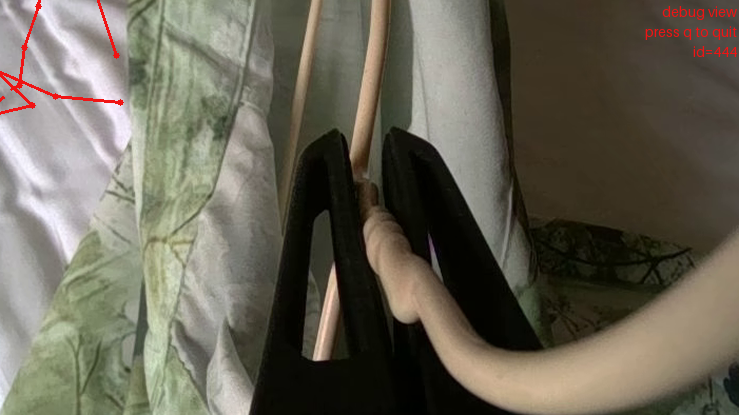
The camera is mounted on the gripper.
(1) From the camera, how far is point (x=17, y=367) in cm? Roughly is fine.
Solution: 32 cm.
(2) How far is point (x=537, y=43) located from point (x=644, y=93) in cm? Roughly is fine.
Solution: 7 cm.
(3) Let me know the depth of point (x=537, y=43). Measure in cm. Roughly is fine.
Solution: 42 cm.
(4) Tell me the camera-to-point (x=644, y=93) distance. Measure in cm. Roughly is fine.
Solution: 41 cm.
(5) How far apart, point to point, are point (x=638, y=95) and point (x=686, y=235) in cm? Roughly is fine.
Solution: 9 cm.
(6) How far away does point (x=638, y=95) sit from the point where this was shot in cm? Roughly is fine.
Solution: 41 cm.
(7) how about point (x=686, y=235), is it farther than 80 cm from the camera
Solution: Nope.
